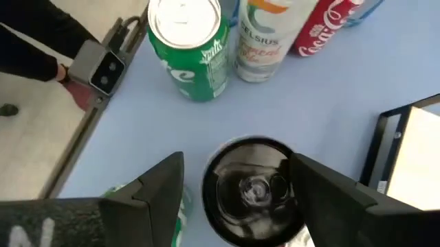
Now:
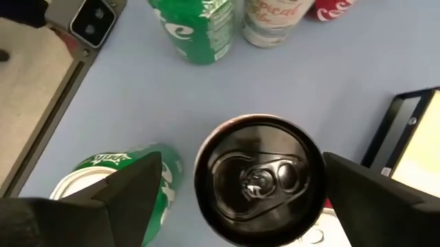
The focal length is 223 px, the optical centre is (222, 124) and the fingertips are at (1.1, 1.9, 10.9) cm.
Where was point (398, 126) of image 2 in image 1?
[387, 141]
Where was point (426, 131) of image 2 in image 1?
[411, 143]
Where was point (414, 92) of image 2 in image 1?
[395, 109]
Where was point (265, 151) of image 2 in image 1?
[259, 165]
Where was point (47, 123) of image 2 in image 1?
[68, 160]
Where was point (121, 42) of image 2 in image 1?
[130, 89]
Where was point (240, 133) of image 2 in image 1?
[238, 150]
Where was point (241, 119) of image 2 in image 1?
[238, 139]
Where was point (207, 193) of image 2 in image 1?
[212, 202]
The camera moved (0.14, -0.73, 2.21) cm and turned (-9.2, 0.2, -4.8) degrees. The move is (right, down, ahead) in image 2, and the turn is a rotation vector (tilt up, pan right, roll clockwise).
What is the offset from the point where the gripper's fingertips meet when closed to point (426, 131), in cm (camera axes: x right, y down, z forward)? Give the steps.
In image 1: (411, 143)
Lens distortion: small
With the camera's turn undone = (411, 143) rotated by (9.2, -0.2, 4.8) degrees = (408, 123)
Disparity in x = 408 − 426 = -18 px
Pixels from centre = 408 − 222 = 186 px
Depth = (focal length × move right − pixels from centre × move ahead) ÷ disparity = (223 × 0.14 − 186 × 2.21) ÷ (-18) = (31.22 − 411.06) ÷ (-18) = -379.84 ÷ (-18) = 21.1 cm
Right of the camera ≈ 19.6 cm
Down from the camera ≈ 0.6 cm
Offset = (right, down, depth) − fingertips = (19.6, 0.6, 21.1) − (1.1, 1.9, 10.9) = (18.5, -1.3, 10.2) cm
If I closed now, would that point be between the fingertips? no
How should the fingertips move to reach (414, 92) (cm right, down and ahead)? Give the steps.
In image 1: (395, 109)
Lens distortion: small
With the camera's turn undone = (395, 109) rotated by (9.2, -0.2, 4.8) degrees = (399, 87)
Disparity in x = 399 − 414 = -15 px
Pixels from centre = 399 − 222 = 177 px
Depth = (focal length × move right − pixels from centre × move ahead) ÷ disparity = (223 × 0.14 − 177 × 2.21) ÷ (-15) = (31.22 − 391.17) ÷ (-15) = -359.95 ÷ (-15) = 24.0 cm
Right of the camera ≈ 21.0 cm
Down from the camera ≈ -3.6 cm
Offset = (right, down, depth) − fingertips = (21.0, -3.6, 24.0) − (1.1, 1.9, 10.9) = (19.9, -5.5, 13.1) cm
If I closed now, would that point be between the fingertips? no
